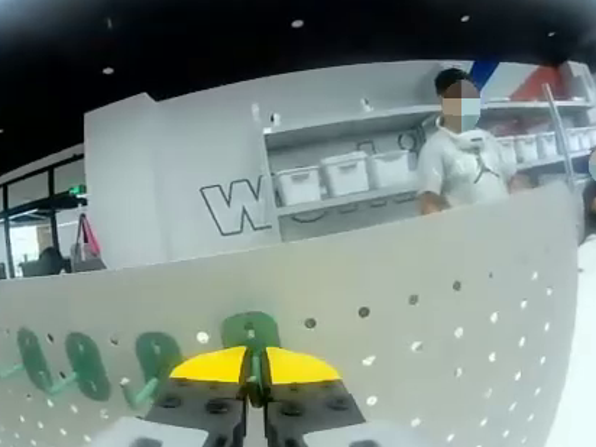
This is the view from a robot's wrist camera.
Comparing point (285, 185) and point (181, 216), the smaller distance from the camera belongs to point (285, 185).
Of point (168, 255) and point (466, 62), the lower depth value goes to point (168, 255).
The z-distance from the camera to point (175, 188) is 2.6m.
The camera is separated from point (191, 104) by 2.6m.
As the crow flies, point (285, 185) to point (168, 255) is 1.2m.
